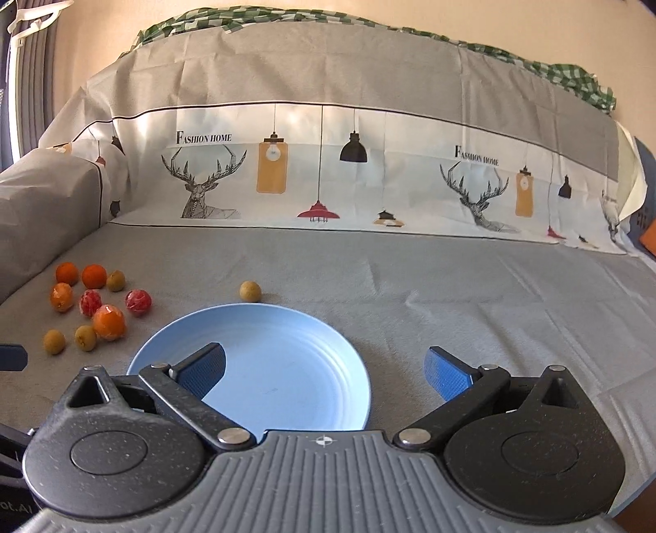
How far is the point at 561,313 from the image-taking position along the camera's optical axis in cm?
35.5

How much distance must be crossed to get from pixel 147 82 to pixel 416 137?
2.014 ft

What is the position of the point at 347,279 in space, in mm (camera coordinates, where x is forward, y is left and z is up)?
(403, -30, -5)

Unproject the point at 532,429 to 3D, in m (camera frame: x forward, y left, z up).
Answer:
(0.050, -0.045, -0.034)

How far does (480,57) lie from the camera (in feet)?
1.791

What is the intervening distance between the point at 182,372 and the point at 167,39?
30.81 inches

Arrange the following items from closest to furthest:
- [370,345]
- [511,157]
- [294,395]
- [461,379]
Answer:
1. [461,379]
2. [294,395]
3. [370,345]
4. [511,157]

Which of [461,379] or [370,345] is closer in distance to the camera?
[461,379]

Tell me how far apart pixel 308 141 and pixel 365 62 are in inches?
8.80

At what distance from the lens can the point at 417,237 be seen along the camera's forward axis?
53.2 cm

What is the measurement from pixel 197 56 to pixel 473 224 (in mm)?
708

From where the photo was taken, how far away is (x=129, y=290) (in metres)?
0.344

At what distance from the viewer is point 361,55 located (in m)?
0.533

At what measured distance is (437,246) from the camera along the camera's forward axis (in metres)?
0.507

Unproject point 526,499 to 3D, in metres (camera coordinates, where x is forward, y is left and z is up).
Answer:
(0.032, -0.033, -0.037)

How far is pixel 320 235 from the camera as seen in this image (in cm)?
51.7

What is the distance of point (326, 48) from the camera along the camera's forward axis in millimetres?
524

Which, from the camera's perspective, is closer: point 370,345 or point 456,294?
point 370,345

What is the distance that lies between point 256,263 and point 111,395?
0.371 m

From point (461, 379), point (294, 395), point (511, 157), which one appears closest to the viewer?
point (461, 379)

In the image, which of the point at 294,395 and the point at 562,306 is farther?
the point at 562,306

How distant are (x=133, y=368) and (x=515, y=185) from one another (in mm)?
804

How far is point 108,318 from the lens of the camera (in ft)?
0.831
